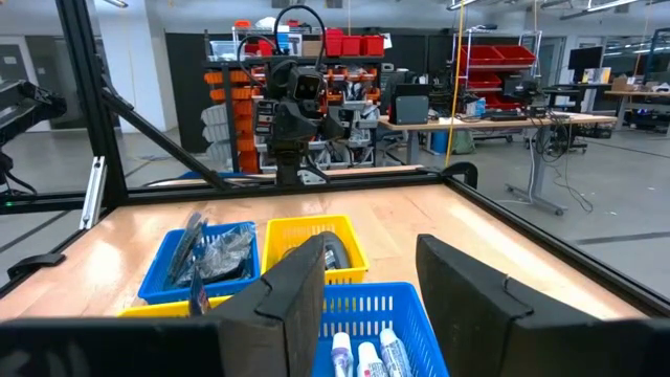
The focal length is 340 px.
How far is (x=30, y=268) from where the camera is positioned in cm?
47.2

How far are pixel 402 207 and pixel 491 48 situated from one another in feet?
16.674

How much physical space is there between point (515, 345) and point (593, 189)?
13.381 feet

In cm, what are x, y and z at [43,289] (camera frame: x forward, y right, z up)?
(42.7, -37.3, -12.5)

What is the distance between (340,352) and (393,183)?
54.4 centimetres

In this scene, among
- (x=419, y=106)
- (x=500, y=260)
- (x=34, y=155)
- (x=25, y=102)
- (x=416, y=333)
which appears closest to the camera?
(x=416, y=333)

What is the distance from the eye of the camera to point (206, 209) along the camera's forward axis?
0.679 metres

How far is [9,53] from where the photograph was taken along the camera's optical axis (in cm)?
406.6

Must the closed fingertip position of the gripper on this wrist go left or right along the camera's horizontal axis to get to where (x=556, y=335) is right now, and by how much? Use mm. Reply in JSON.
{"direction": "right", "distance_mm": 20}

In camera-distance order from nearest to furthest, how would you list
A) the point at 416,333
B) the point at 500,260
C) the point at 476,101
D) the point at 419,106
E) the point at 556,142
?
the point at 416,333, the point at 500,260, the point at 419,106, the point at 476,101, the point at 556,142

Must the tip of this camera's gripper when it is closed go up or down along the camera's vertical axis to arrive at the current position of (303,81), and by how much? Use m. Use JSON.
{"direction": "up", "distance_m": 0.202}

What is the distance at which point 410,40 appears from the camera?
185.07 inches

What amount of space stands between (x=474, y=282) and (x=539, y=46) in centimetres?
614.0

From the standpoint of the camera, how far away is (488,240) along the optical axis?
1.741ft

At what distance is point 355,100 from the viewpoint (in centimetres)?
232.9

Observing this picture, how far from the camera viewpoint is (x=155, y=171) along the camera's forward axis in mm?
3716

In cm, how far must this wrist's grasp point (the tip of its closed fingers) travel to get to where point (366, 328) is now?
24.6

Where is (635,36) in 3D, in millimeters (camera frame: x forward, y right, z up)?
(4996, 4422, 2302)

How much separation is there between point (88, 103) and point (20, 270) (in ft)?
1.068

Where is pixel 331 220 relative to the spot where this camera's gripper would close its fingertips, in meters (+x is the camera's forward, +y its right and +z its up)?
(0.380, -0.019, -0.023)

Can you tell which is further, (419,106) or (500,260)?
(419,106)

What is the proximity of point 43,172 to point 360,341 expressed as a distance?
13.997ft

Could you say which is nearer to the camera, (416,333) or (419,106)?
(416,333)

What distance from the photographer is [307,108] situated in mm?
581

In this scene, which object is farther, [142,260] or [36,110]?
[36,110]

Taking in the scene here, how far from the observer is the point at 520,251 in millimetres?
492

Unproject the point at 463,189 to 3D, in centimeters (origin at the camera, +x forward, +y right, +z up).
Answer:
(72.9, 27.0, 0.5)
